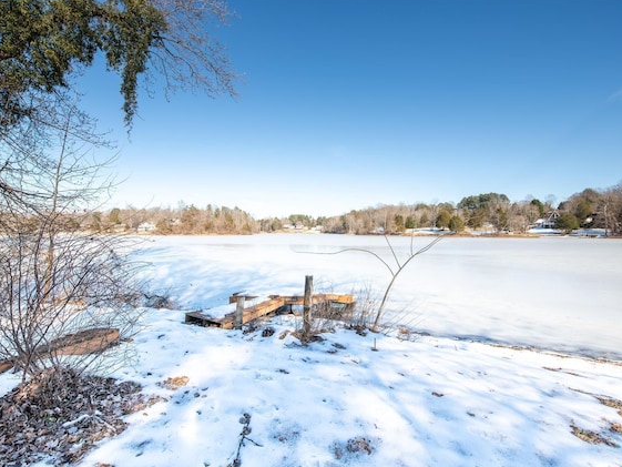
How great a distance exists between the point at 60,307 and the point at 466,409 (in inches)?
134

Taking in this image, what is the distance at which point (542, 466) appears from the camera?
6.23ft

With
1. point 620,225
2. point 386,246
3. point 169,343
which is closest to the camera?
point 169,343

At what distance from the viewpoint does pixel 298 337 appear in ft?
14.0

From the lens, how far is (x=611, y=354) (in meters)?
5.43

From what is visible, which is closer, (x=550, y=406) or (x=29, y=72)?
(x=550, y=406)

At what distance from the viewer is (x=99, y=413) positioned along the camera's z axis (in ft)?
7.23

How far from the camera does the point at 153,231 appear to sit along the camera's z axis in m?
3.86

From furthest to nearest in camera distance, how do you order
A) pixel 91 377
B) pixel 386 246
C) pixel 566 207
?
1. pixel 566 207
2. pixel 386 246
3. pixel 91 377

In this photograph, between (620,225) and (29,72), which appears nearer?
(29,72)

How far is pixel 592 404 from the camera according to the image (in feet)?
9.21

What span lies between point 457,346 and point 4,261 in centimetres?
566

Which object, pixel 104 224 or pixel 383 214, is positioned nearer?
pixel 104 224

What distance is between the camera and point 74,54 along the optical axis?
4118mm

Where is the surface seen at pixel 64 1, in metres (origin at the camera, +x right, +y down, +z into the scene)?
(-3.20, -3.01, 3.93)

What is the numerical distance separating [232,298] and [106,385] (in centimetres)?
505

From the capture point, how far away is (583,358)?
508cm

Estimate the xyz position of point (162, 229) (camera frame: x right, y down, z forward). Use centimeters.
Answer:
(-234, -7, 475)

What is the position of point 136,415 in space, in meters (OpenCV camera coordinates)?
(-1.30, 1.36, 2.25)

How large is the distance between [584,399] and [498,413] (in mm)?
1167

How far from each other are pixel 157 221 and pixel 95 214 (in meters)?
1.05

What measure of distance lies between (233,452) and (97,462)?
778mm

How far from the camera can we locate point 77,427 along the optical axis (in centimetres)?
204
